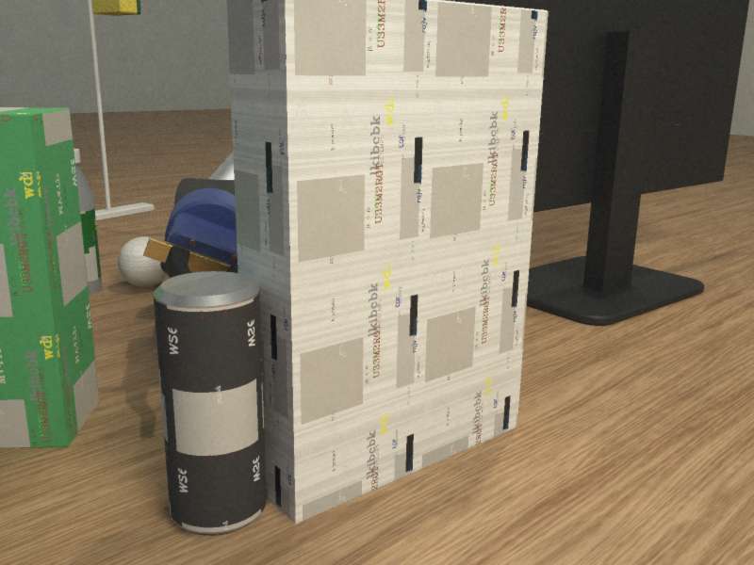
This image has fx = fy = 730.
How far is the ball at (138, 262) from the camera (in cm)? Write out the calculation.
Real size ≈ 5.2 cm
Edges: (128, 242), (149, 285)
Size in pixels = √((149 - 128)² + (285 - 242)²) = 48 px
Depth = focal length × real size / size in pixels = 730 × 5.2 / 48 = 79.1 cm
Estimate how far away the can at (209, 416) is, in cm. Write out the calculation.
Real size ≈ 13.9 cm
Edges: (205, 271), (214, 535)
Size in pixels = √((214 - 205)² + (535 - 271)²) = 264 px
Depth = focal length × real size / size in pixels = 730 × 13.9 / 264 = 38.4 cm
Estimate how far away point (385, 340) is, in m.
0.410
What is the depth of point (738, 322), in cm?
73.5
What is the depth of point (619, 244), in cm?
79.5
